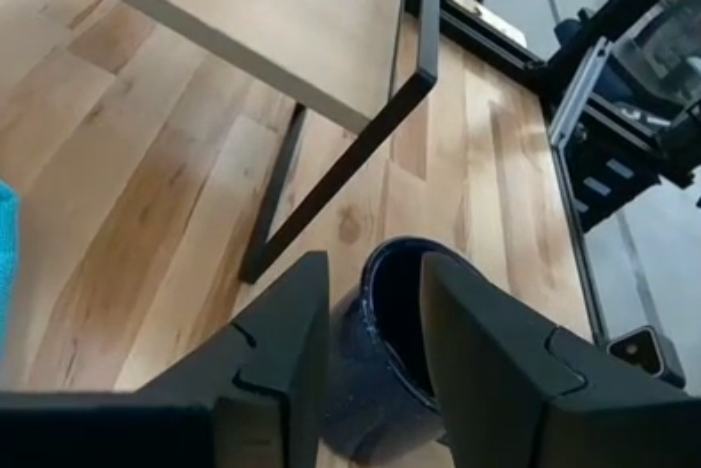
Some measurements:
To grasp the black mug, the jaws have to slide right.
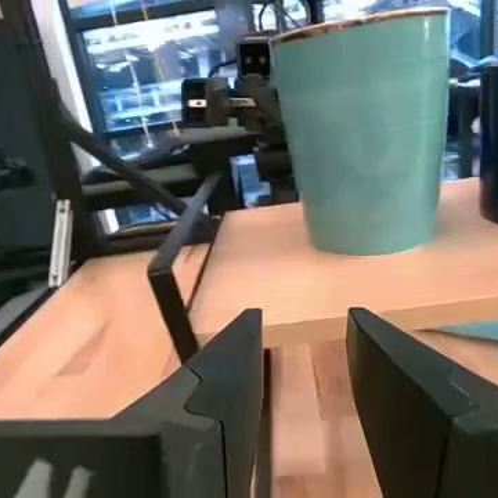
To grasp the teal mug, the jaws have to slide right.
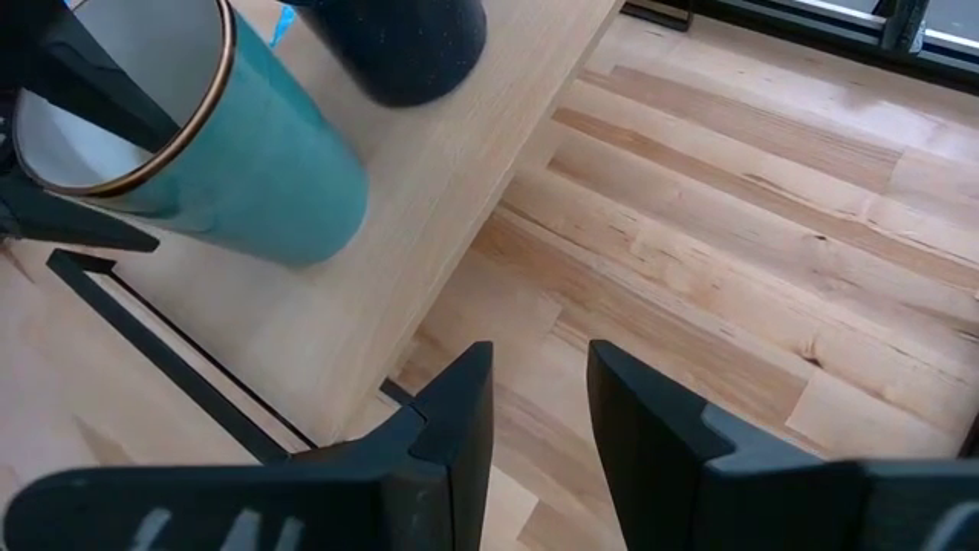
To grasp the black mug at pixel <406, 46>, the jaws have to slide left.
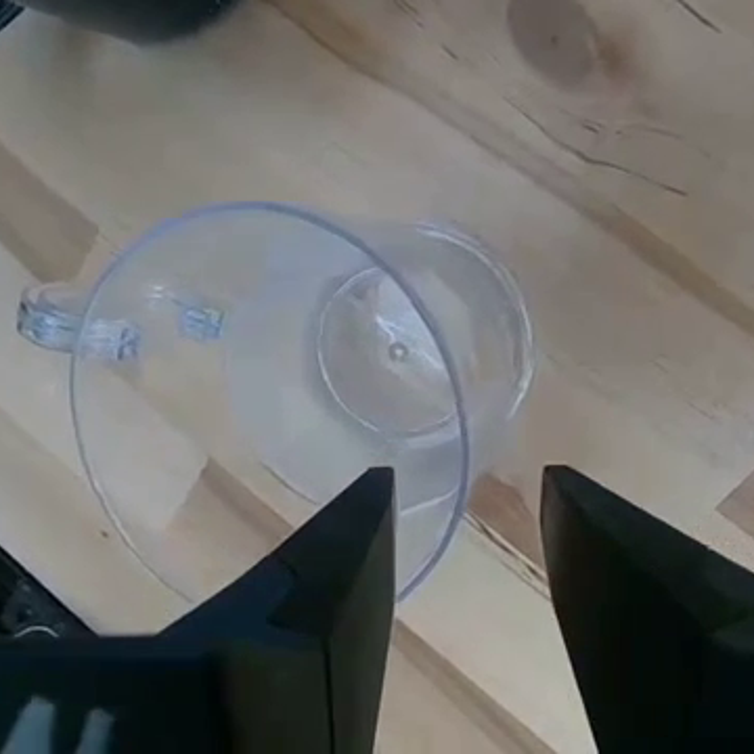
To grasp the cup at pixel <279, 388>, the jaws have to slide left.
